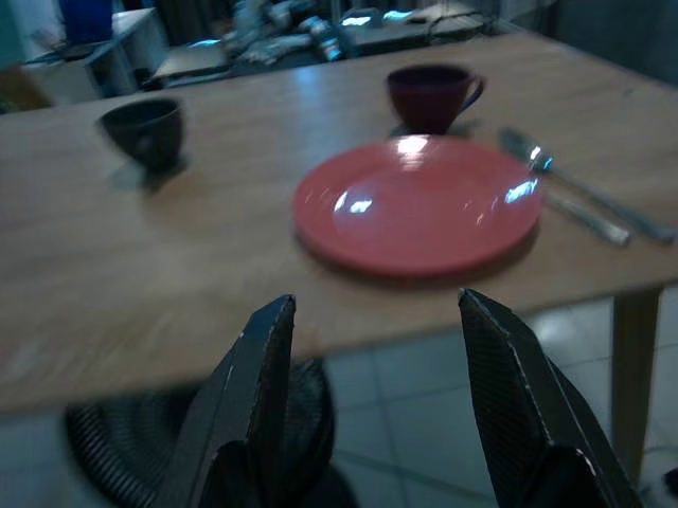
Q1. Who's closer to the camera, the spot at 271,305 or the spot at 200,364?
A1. spot at 271,305

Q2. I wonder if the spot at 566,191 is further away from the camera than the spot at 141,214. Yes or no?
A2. no

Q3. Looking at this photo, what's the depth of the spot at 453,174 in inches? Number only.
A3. 15.6

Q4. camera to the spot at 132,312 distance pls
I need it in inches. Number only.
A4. 12.5

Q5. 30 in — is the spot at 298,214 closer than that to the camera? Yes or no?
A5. yes

